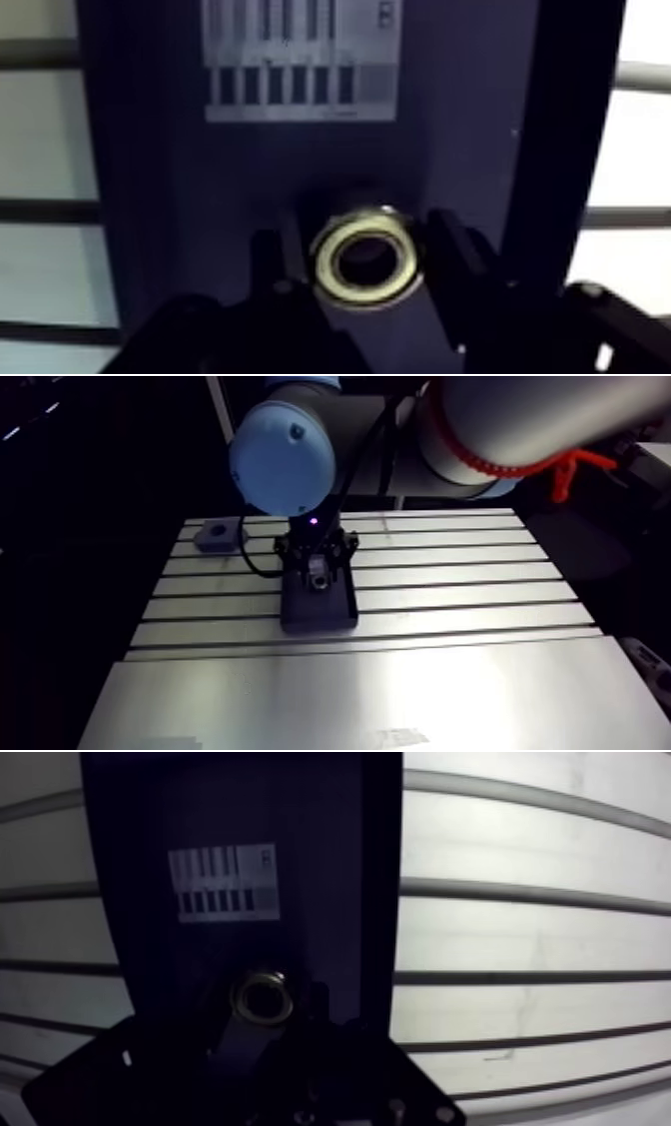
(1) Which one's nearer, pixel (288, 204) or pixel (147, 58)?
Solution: Pixel (147, 58).
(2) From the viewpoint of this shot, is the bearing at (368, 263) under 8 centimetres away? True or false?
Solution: False.
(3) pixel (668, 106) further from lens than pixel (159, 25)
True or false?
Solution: True.
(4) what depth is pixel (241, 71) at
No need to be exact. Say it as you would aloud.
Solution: Seventeen centimetres.
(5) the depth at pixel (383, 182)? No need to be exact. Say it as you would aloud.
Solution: Nineteen centimetres.
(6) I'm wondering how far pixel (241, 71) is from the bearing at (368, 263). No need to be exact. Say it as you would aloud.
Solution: Six centimetres.
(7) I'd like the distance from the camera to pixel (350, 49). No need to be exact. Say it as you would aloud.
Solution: Seventeen centimetres.
